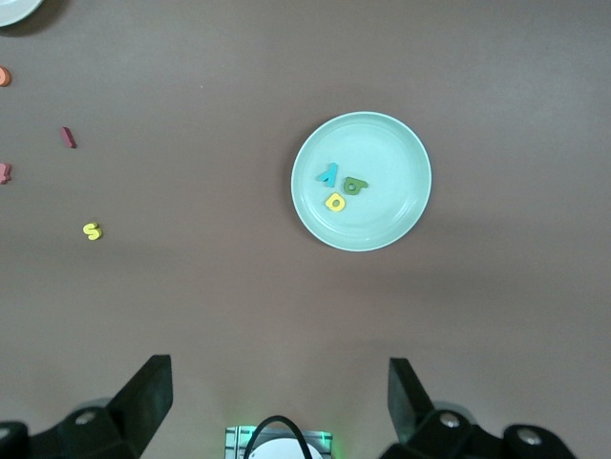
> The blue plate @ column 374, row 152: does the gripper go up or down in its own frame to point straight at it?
Up.
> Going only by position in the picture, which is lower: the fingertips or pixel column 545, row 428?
Pixel column 545, row 428.
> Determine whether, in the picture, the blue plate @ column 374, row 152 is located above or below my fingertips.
Above.
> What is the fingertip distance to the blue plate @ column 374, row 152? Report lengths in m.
Approx. 0.42 metres.
